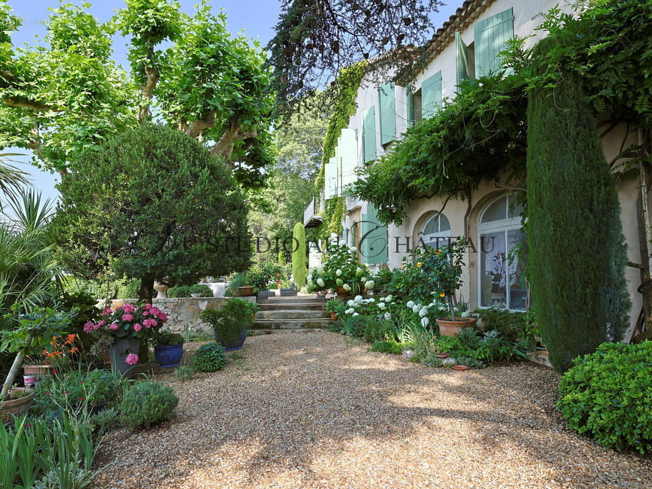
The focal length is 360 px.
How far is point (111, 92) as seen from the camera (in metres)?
8.51

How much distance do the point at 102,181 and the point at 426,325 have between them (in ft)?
18.2

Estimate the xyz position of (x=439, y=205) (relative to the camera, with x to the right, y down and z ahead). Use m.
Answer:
(2.47, -0.85, 7.94)

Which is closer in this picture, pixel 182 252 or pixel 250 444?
pixel 250 444

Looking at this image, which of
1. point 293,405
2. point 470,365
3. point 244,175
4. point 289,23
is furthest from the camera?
point 244,175

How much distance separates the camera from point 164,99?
9.58m

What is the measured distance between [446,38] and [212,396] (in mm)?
7649

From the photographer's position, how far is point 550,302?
153 inches

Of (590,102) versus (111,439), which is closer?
(111,439)

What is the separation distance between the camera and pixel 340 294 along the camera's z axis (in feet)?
30.4

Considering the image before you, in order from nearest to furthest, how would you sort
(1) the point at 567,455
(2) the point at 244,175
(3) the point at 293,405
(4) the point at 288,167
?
(1) the point at 567,455 < (3) the point at 293,405 < (2) the point at 244,175 < (4) the point at 288,167

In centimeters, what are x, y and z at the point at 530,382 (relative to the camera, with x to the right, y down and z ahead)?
(239, 162, 430)

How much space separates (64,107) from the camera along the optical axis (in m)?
8.25

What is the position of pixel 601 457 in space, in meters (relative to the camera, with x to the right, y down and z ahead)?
(1.92, 1.49, 2.58)

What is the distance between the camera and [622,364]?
9.81 ft

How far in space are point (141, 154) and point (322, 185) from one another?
11527 mm

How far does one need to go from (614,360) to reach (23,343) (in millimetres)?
4790

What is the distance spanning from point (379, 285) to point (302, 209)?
13.9 metres

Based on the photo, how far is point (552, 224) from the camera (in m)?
3.89

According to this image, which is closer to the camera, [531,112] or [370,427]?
[370,427]

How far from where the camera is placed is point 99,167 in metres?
5.13

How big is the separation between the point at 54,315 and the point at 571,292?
15.8 feet

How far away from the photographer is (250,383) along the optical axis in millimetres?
4500
